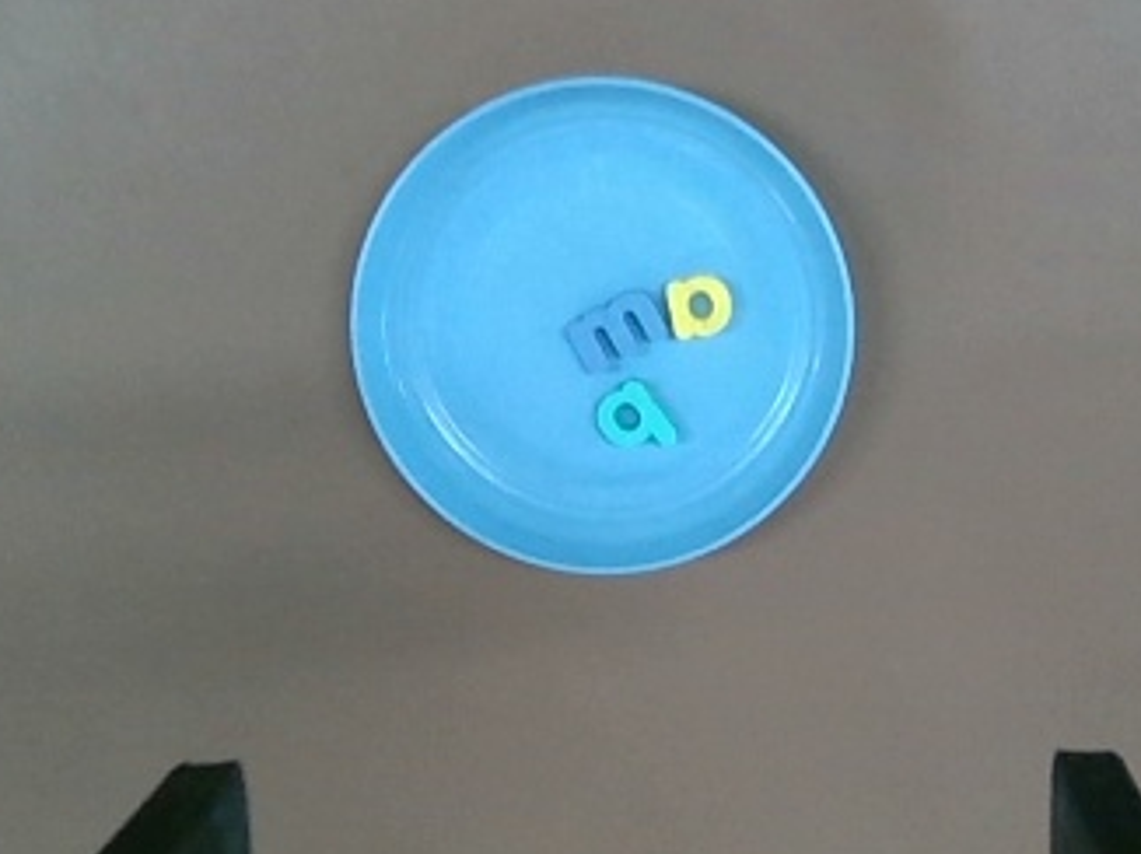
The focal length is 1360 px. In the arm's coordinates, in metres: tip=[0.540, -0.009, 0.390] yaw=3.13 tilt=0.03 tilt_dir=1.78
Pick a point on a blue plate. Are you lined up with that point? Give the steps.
Blue plate: pixel (488, 292)
Going straight down, the gripper lands at: (710, 308)
Error right in the picture: about -0.090 m
Error up in the picture: about 0.008 m
Picture right, in the arm's axes = (cos(yaw), sin(yaw)) = (cos(3.13), sin(3.13)) = (-1.000, 0.012)
Picture up, in the arm's axes = (-sin(yaw), cos(yaw)) = (-0.012, -1.000)
Move = error right * picture right + error up * picture up = -0.090 * (-1.000, 0.012) + 0.008 * (-0.012, -1.000) = (0.090, -0.009) m
New position = tip + move = (0.540, -0.009) + (0.090, -0.009) = (0.630, -0.018) m
Length of the move = sqrt(0.090^2 + (-0.009)^2) = 0.090 m
Lined up (within 0.02 m)? 0.090 >= 0.02, so no
